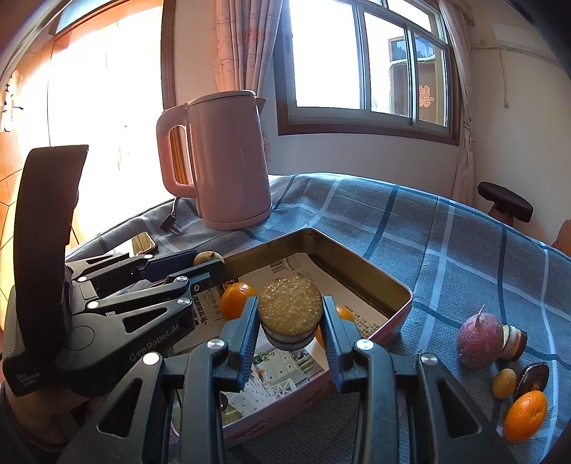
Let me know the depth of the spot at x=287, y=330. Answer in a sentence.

Its depth is about 9.7 cm.

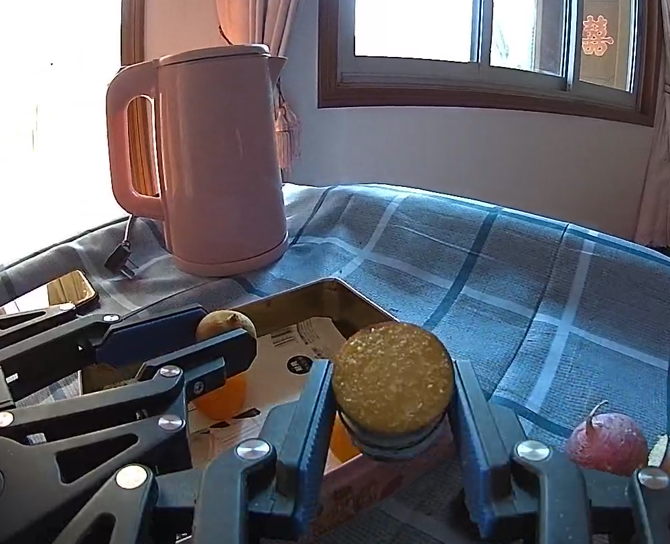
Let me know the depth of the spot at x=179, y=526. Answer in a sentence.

Its depth is about 6.8 cm.

